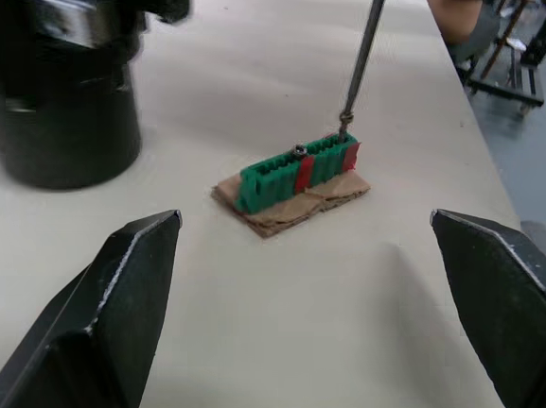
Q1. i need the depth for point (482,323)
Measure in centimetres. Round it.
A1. about 8 centimetres

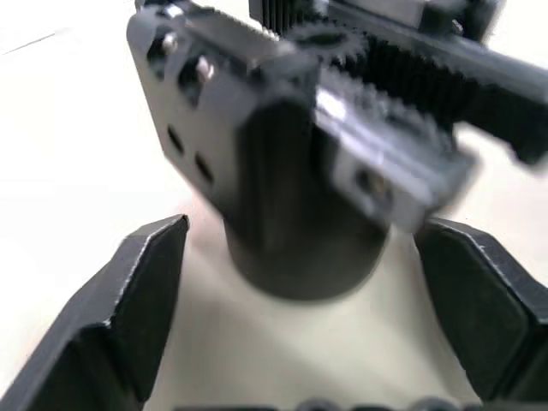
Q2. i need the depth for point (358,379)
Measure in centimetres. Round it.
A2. about 8 centimetres

